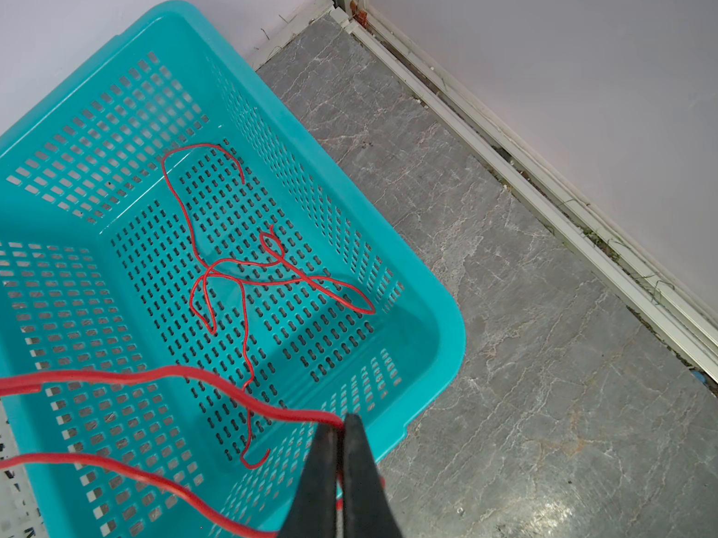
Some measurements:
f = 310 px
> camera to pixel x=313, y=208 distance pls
~25.7 cm
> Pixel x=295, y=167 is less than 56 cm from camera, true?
yes
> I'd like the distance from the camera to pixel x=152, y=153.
~30.5 cm
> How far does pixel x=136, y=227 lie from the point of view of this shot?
~31.9 cm
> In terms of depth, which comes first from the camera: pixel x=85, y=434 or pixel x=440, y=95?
pixel x=85, y=434
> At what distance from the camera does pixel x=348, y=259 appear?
~26.0 cm
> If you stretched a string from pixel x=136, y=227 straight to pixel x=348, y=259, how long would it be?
~24.2 cm
